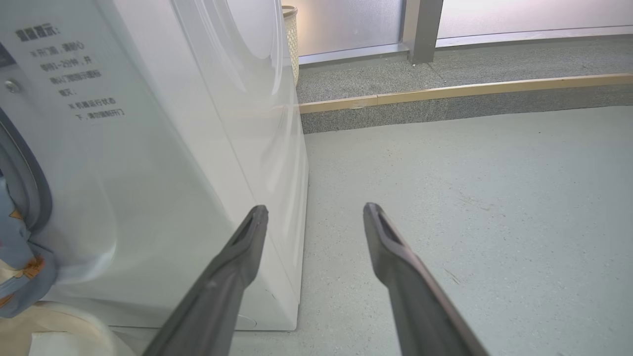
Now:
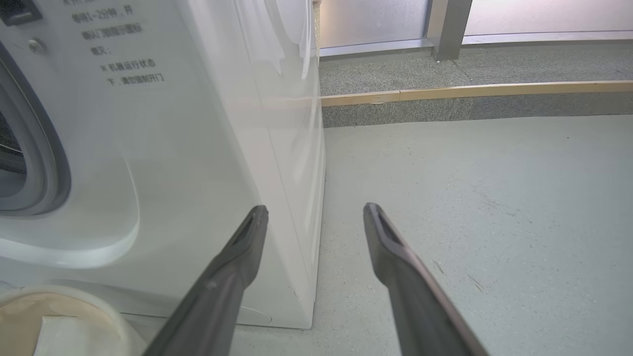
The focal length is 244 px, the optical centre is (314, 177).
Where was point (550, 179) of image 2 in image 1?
[522, 173]
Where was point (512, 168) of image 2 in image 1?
[486, 165]
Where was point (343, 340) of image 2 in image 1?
[328, 339]
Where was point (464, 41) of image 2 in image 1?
[437, 44]
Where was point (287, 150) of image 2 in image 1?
[256, 162]
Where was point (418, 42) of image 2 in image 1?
[394, 47]
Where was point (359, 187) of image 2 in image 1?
[341, 190]
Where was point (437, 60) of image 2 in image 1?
[413, 64]
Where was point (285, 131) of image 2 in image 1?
[253, 145]
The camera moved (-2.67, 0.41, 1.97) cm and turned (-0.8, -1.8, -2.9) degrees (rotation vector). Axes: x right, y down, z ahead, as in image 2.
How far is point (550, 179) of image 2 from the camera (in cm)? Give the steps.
In image 1: (522, 173)
Lens distortion: too large to triangulate
Depth ~ 61.1 cm
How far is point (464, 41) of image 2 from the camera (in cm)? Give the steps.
In image 1: (437, 44)
Lens distortion: small
Without the rotation = (437, 44) rotated by (0.8, 1.8, 2.9) degrees = (455, 44)
Shift in x = 455 - 464 = -9 px, too small to triangulate
Depth ~ 93.1 cm
